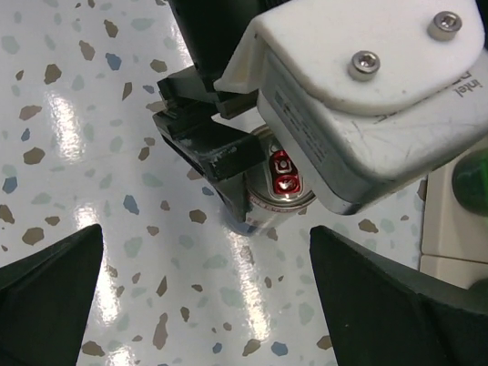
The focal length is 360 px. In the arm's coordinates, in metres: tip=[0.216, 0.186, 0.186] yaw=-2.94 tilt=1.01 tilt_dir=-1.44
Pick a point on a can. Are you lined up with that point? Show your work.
Can: at (279, 192)
Where the gripper would land if lowered vertically: (187, 235)
Gap right in the image ≈ 0.043 m
Gap up in the image ≈ 0.022 m
Image right, in the arm's axes = (cos(yaw), sin(yaw)) = (cos(-2.94), sin(-2.94)) = (-0.980, -0.200)
Image up, in the arm's axes = (-sin(yaw), cos(yaw)) = (0.200, -0.980)
Move = gap right × image right + gap up × image up = 0.043 × (-0.980, -0.200) + 0.022 × (0.200, -0.980) = (-0.038, -0.030) m
New position = tip + move = (0.216, 0.186) + (-0.038, -0.030) = (0.178, 0.156) m
Distance to move = √((-0.038)² + (-0.030)²) = 0.048 m
Lined up (within 0.02 m)? 0.048 ≥ 0.02, so no
